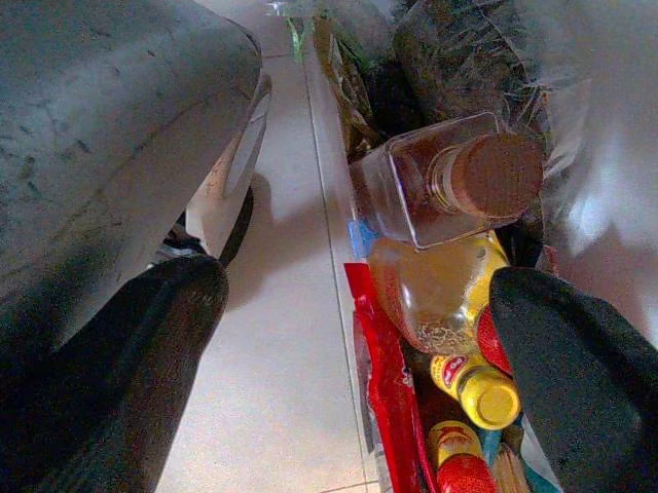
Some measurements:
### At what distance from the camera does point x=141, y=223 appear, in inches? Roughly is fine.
Estimated at 4 in.

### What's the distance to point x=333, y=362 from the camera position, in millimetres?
618 mm or so.

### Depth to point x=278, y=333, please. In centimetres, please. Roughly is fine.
I'd estimate 62 cm.

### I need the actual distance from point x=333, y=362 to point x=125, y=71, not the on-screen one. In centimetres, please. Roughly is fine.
Looks like 58 cm.

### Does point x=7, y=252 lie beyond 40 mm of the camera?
yes

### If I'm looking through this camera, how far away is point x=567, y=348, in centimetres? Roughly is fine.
About 7 cm.

